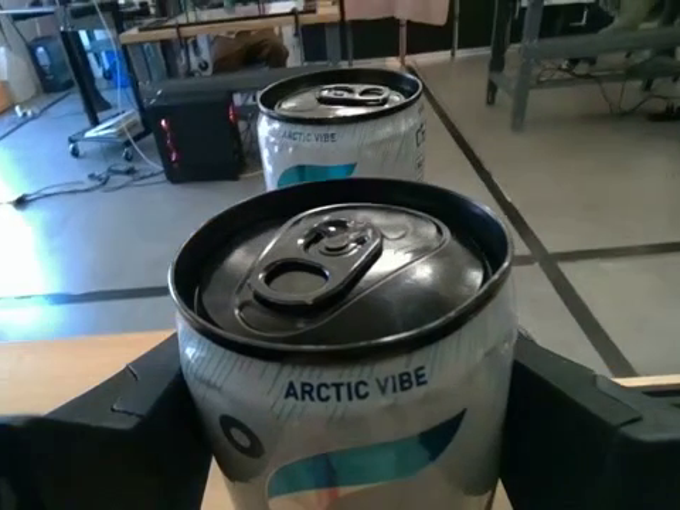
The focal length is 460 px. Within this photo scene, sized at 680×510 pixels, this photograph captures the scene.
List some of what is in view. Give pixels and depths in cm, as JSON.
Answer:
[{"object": "Arctic Vibe can", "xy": [343, 340], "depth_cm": 6.8}]

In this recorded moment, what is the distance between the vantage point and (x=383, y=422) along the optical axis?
67 millimetres

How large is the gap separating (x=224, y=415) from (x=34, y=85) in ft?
18.860

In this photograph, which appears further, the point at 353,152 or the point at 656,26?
the point at 656,26

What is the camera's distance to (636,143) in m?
2.858

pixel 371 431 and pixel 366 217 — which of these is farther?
pixel 366 217

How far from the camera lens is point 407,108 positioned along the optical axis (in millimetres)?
144

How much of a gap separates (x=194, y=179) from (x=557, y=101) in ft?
8.925

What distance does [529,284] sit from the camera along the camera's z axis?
1.867 meters

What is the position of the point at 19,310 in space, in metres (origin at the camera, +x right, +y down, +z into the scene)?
(-1.396, 0.244, 1.908)

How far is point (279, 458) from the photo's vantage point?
0.070 metres

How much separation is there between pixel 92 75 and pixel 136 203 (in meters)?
1.693

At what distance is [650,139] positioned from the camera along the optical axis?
2.899 m

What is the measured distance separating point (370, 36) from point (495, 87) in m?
1.504

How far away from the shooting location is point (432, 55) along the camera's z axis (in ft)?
15.064

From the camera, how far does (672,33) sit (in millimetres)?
2797

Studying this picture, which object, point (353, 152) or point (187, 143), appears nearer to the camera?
point (353, 152)

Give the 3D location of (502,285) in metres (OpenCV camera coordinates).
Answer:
(0.025, 0.005, 0.074)
